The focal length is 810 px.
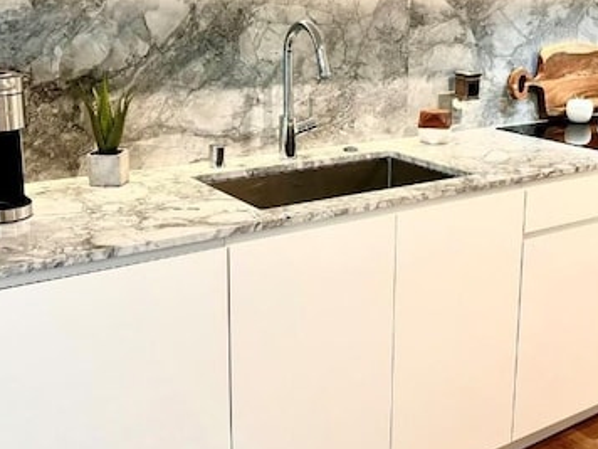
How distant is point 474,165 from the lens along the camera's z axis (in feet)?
7.63

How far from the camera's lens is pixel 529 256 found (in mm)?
2335

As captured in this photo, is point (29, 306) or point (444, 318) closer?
point (29, 306)

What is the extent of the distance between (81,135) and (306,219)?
711mm

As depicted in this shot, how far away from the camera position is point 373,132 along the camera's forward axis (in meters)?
2.70

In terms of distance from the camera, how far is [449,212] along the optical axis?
6.97 ft

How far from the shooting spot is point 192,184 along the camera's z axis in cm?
217

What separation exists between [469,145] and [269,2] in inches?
31.5

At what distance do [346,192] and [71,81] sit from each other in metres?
0.87

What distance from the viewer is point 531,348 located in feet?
8.00

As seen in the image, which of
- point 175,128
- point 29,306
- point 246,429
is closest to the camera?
point 29,306

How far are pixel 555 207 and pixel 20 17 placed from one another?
1546 mm

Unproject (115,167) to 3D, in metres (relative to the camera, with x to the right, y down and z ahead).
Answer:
(-0.47, -0.15, 2.12)

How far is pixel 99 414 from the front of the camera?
173cm

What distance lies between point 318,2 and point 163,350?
1.23 m

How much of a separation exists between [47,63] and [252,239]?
2.47ft

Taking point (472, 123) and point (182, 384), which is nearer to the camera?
point (182, 384)

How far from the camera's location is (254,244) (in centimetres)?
183

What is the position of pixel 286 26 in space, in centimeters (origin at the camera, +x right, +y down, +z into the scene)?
(-4, -60, 244)

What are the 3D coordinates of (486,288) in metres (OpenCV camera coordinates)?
(0.53, 0.18, 2.26)

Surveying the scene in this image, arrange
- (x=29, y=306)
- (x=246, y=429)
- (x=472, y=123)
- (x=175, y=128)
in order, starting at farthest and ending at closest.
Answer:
(x=472, y=123), (x=175, y=128), (x=246, y=429), (x=29, y=306)

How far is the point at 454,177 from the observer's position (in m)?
2.25
